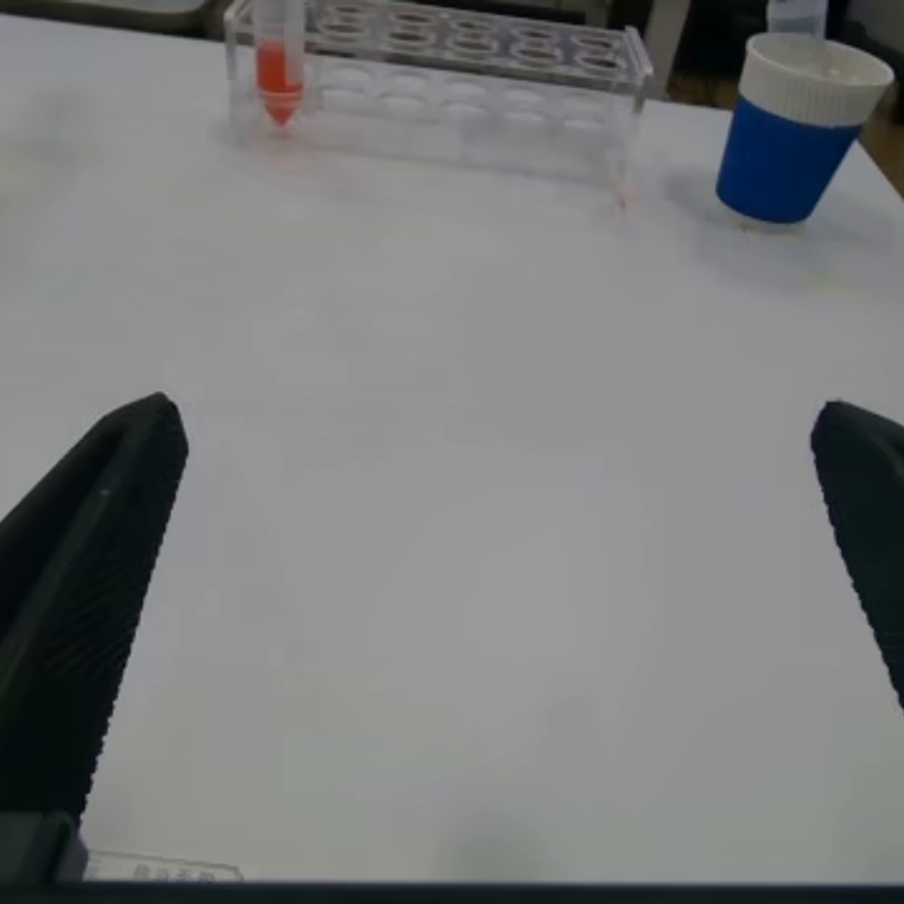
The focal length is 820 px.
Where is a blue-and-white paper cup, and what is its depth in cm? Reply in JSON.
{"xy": [814, 84], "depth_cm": 41.4}
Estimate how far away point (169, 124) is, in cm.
50.8
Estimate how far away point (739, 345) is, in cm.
39.6
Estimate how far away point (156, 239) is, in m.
0.412
